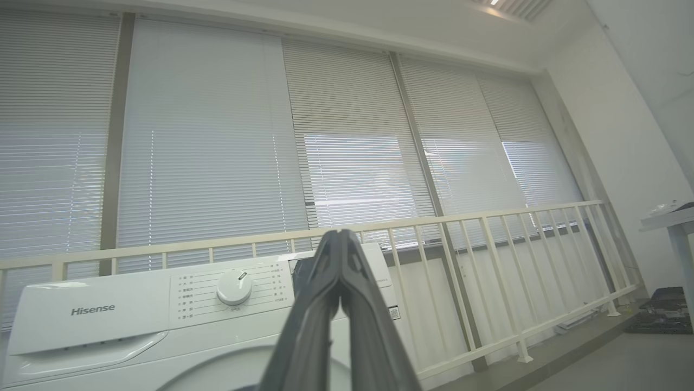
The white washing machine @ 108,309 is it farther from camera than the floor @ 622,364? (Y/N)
N
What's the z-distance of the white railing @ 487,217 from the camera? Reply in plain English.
1.56 meters, roughly.
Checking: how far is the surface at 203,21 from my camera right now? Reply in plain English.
Close to 1.53 meters.
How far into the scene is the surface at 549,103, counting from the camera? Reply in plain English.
Around 2.37 meters.
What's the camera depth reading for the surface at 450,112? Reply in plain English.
Approximately 1.98 meters.
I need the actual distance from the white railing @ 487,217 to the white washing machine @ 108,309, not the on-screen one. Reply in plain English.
~1.66 meters
